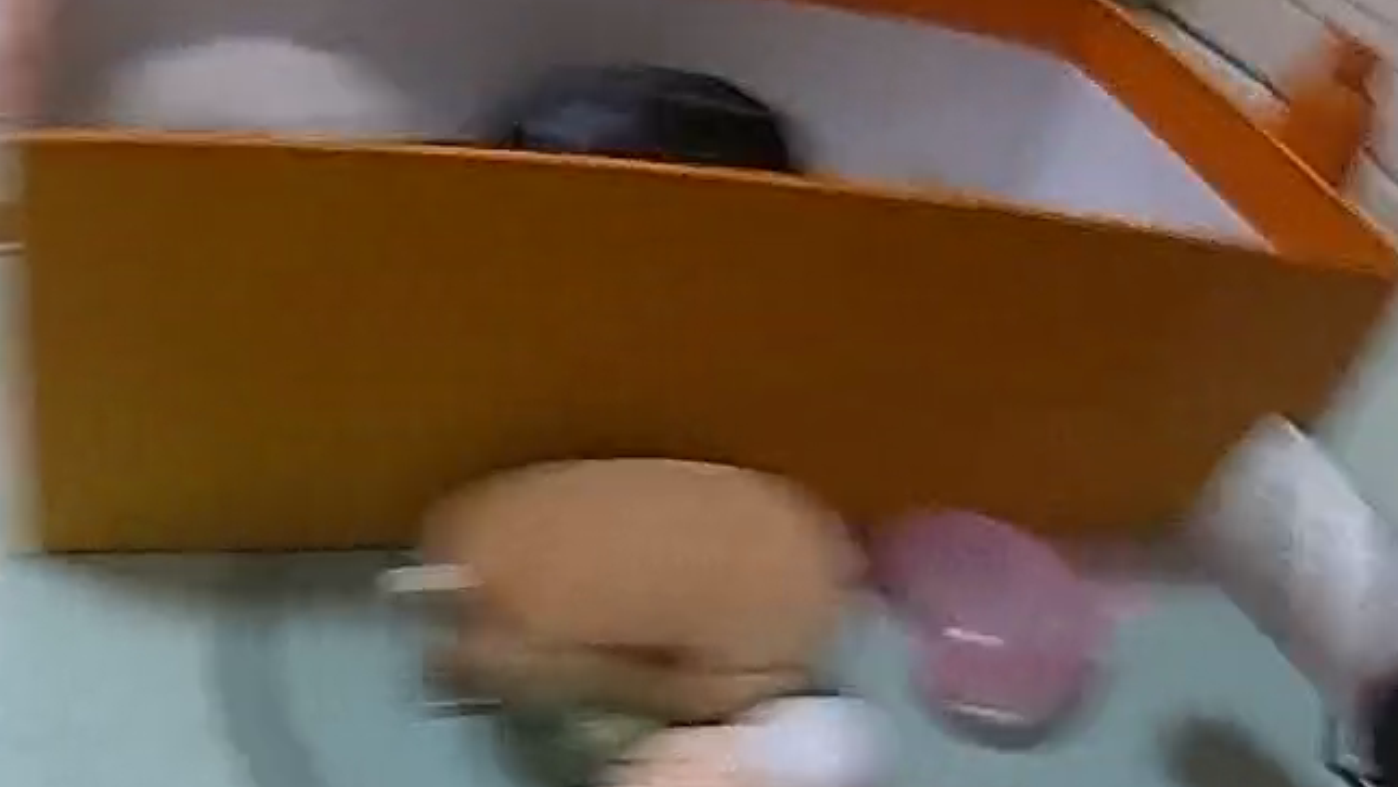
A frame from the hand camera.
From the image, estimate how long the brown plush seen at [685, 590] really is.
Answer:
I make the brown plush seen at [685, 590] about 2.0 inches.
Hey, how wide's the brown plush seen at [685, 590]?
Answer:
1.3 inches wide.
From where this photo was taken, how far away is the brown plush seen at [685, 590]?
Answer:
Depth: 6.2 inches.
Can you tell how far the orange box seen at [1047, 267] is from the camera?
Answer:
That's 7.3 inches.
